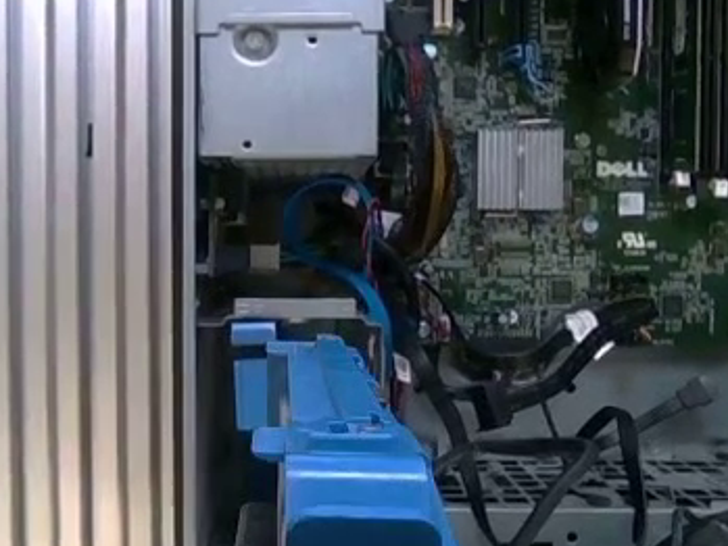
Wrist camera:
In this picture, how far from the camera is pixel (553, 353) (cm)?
roughly 43.9 centimetres
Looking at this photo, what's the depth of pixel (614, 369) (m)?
roughly 0.459 metres
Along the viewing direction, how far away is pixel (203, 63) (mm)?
roughly 284 millimetres
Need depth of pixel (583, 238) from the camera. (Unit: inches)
roughly 17.5 inches
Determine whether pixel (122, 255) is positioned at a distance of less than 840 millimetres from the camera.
yes
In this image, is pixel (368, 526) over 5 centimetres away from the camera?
yes
